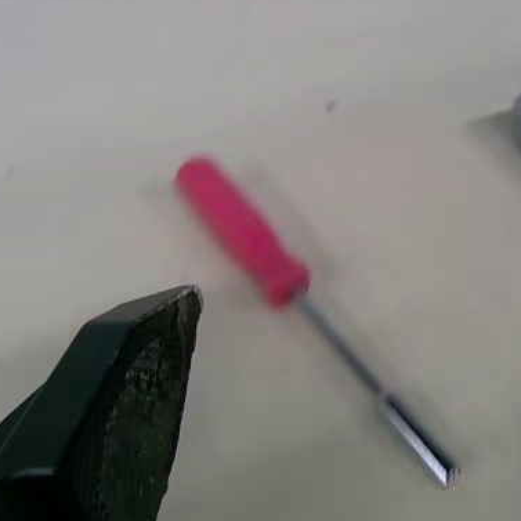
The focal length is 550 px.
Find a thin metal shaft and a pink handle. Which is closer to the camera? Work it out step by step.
Thin metal shaft: pixel (437, 460), depth ≈ 16.3 cm
Pink handle: pixel (241, 227), depth ≈ 22.3 cm
Depths: 16.3 < 22.3
Closer: thin metal shaft
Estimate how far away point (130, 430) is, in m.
0.070
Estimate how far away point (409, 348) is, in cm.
19.2
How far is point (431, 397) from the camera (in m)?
0.179
